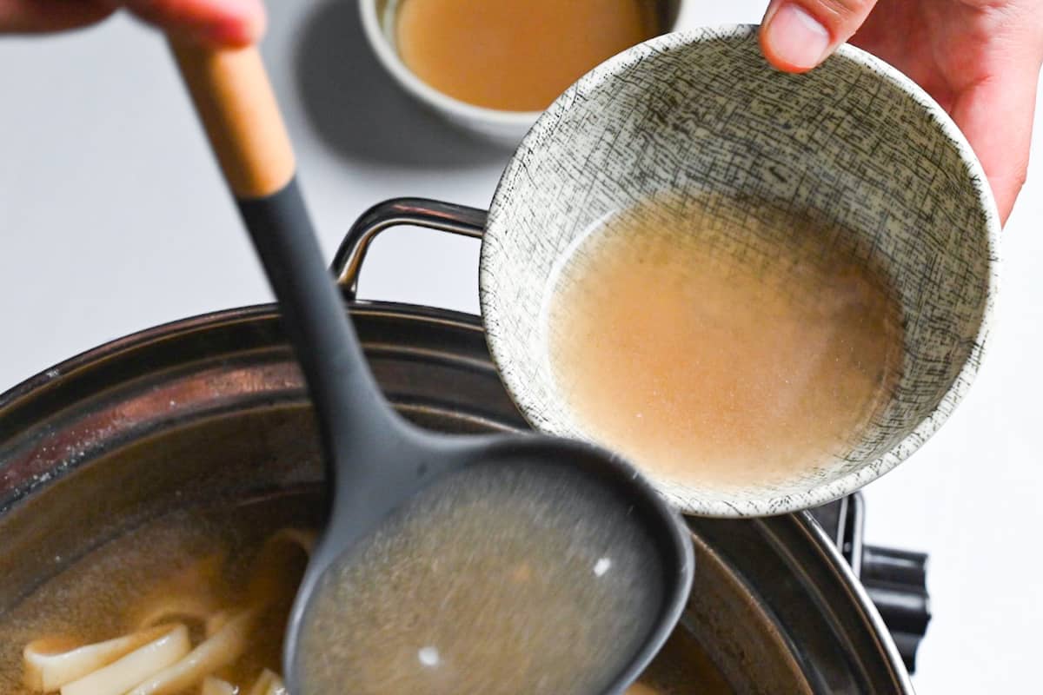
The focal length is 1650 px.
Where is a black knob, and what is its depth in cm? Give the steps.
Position in the image: (899, 595)
Endpoints: (885, 548), (914, 670)
Size in pixels = √((914 − 885)² + (670 − 548)²) = 125 px
Physical size ≈ 3.9 cm
Distance = focal length × physical size / size in pixels = 1650 × 3.9 / 125 = 51.5 cm
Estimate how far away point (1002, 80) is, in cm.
57.6
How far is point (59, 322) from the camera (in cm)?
59.6
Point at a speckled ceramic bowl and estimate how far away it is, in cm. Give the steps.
Position in the image: (777, 161)
Endpoints: (510, 165), (994, 269)
Size in pixels = √((994 − 510)² + (269 − 165)²) = 495 px
Physical size ≈ 13.9 cm
Distance = focal length × physical size / size in pixels = 1650 × 13.9 / 495 = 46.3 cm
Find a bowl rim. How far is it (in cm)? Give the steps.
Position in the image: (862, 470)
Endpoints: (521, 145), (971, 382)
Size in pixels = √((971 − 521)² + (382 − 145)²) = 509 px
Physical size ≈ 13.4 cm
Distance = focal length × physical size / size in pixels = 1650 × 13.4 / 509 = 43.4 cm
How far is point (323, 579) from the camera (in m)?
0.430
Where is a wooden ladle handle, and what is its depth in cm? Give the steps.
Position in the image: (238, 116)
Endpoints: (202, 46), (275, 192)
Size in pixels = √((275 − 202)² + (192 − 46)²) = 163 px
Physical size ≈ 3.4 cm
Distance = focal length × physical size / size in pixels = 1650 × 3.4 / 163 = 34.4 cm
